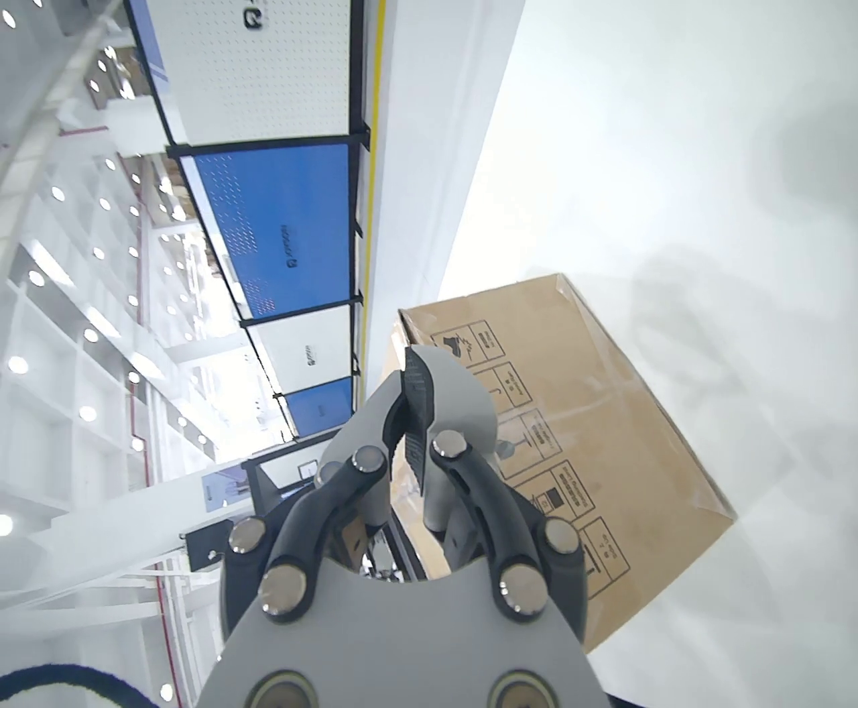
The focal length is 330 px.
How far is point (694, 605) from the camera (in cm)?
26.4
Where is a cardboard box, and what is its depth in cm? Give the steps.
Location: (600, 458)
Endpoints: (460, 298), (665, 587)
Apparent size = sqrt((665 - 460)^2 + (587 - 298)^2) = 354 px
Real size: about 23.0 cm
Depth = focal length * real size / apparent size = 330 * 23.0 / 354 = 21.4 cm
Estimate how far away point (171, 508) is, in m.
3.108
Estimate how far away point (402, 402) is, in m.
0.107
